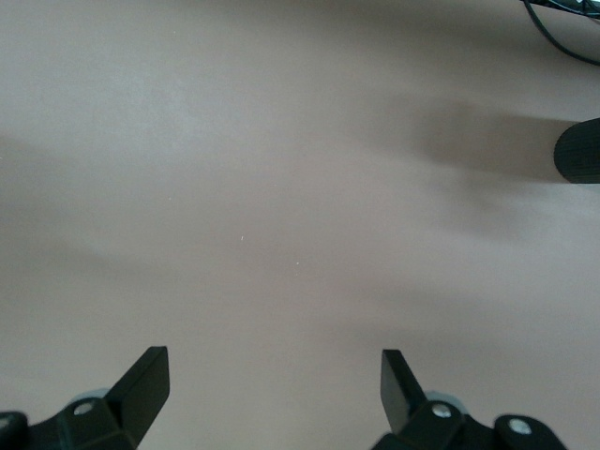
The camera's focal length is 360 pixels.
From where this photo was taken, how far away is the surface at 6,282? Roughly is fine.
~599 millimeters

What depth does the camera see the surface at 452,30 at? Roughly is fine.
~545 millimeters

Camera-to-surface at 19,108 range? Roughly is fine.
~566 millimeters

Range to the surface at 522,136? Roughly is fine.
~561 millimeters

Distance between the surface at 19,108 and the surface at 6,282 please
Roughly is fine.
~286 millimeters

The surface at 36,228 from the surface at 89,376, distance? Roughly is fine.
~265 millimeters

